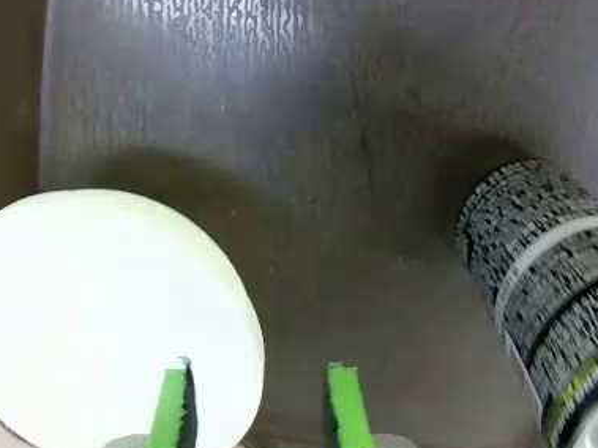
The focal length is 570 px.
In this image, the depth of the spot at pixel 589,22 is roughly 7 inches.
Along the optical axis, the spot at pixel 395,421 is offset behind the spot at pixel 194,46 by 3 inches.
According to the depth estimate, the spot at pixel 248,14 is 7 inches from the camera.
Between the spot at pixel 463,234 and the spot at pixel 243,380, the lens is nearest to the spot at pixel 243,380.
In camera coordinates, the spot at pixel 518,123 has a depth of 7 inches.
